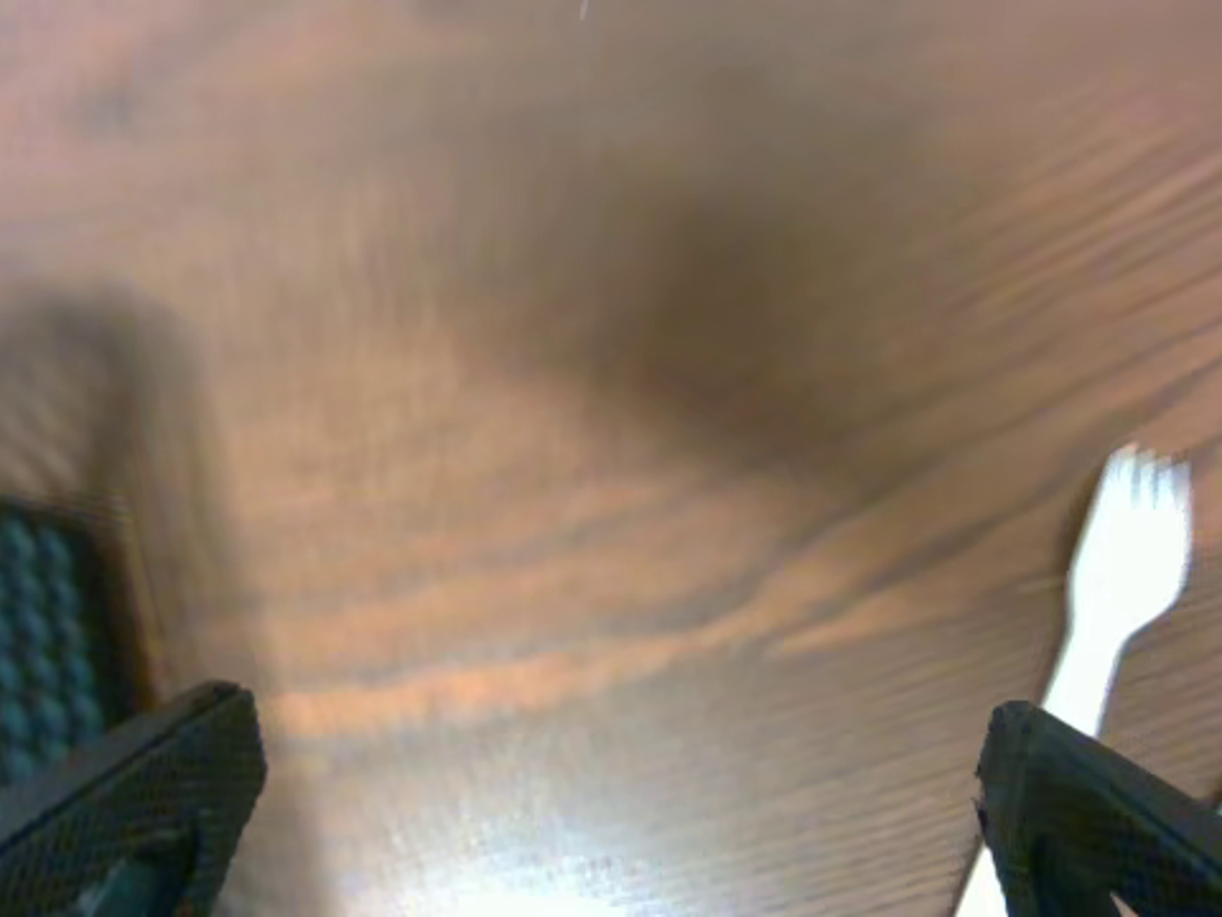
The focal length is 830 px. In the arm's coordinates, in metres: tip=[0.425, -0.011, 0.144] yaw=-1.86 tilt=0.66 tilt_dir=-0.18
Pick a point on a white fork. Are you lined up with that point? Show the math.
White fork: pixel (1126, 574)
Spot straight below the gripper: (659, 687)
Offset right in the image ≈ 0.137 m
Offset up in the image ≈ 0.033 m
Image right, in the arm's axes = (cos(yaw), sin(yaw)) = (cos(-1.86), sin(-1.86)) = (-0.285, -0.958)
Image up, in the arm's axes = (-sin(yaw), cos(yaw)) = (0.958, -0.285)
Move = offset right × image right + offset up × image up = 0.137 × (-0.285, -0.958) + 0.033 × (0.958, -0.285) = (-0.007, -0.141) m
Target = tip + move = (0.425, -0.011) + (-0.007, -0.141) = (0.418, -0.152) m
Distance to move = √((-0.007)² + (-0.141)²) = 0.141 m
Lined up (within 0.02 m)? 0.141 ≥ 0.02, so no
